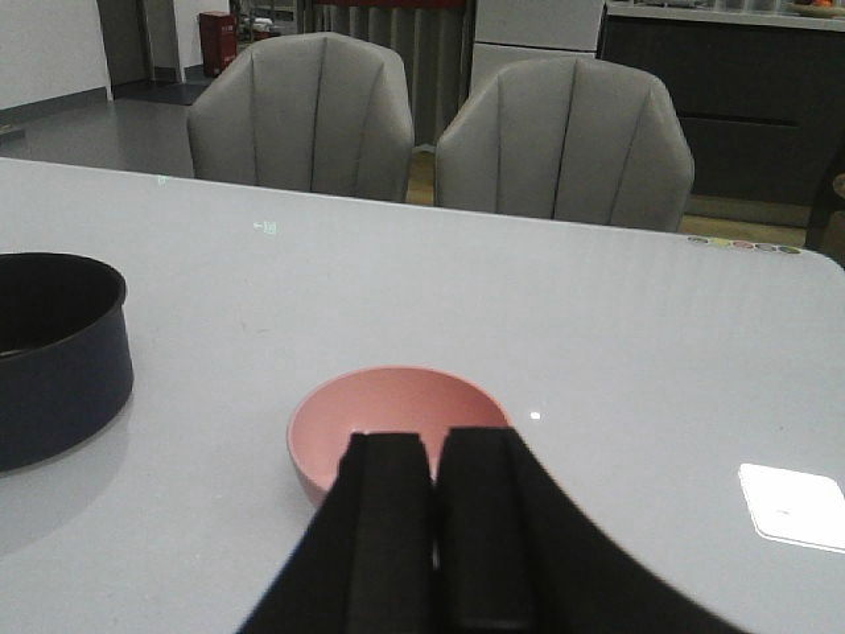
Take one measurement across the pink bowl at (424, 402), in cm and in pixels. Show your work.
Actual span ≈ 13.4 cm
Edges: (290, 449), (494, 399)
Span in pixels = √((494 − 290)² + (449 − 399)²) = 210 px
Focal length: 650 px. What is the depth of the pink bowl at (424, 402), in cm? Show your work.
Depth = focal length × actual span / span in pixels = 650 × 13.4 / 210 = 41.5 cm
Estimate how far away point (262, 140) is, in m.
1.429
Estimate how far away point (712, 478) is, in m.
0.457
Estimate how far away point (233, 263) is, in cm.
73.2
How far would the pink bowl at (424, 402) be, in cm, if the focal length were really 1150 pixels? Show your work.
Depth = focal length × actual span / span in pixels = 1150 × 13.4 / 210 = 73.4 cm
